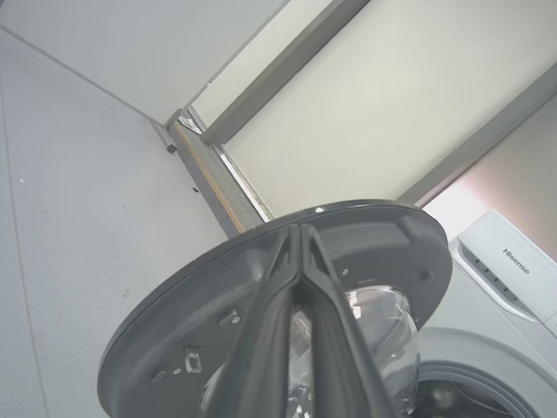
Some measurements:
> I want to know how far point 492,388 is from the camera. [centimetres] No need to be exact. Number only.
44
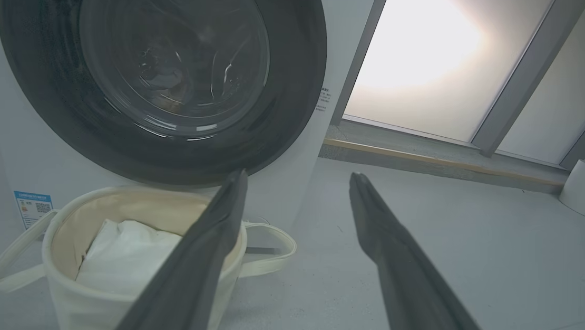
> I want to know how far point 520,98 is from the camera. [centimetres] No need to be exact. Number only.
165
